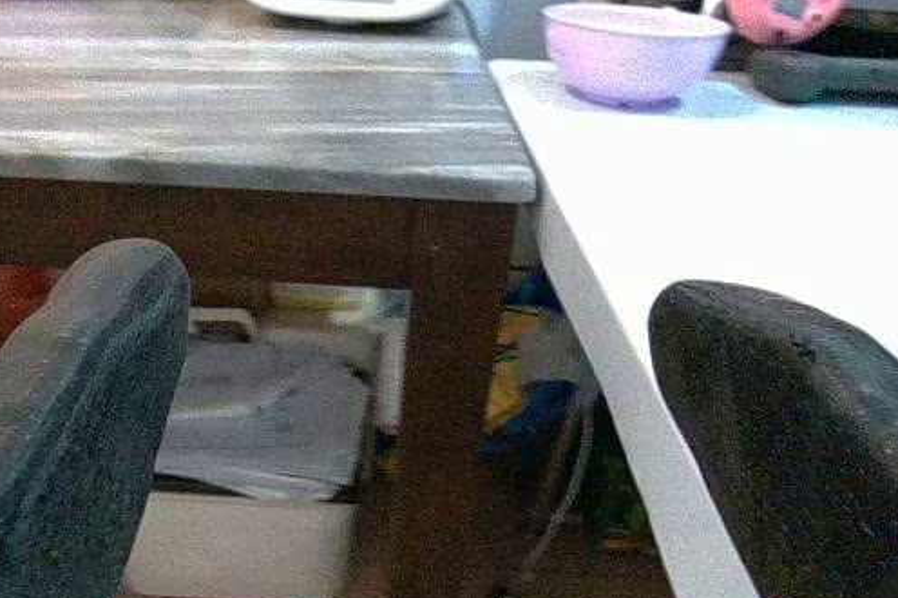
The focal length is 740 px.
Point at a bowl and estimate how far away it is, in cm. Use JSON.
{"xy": [620, 55], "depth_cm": 54.2}
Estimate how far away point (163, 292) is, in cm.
9.0
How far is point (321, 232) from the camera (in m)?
0.449
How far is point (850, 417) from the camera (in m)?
0.067
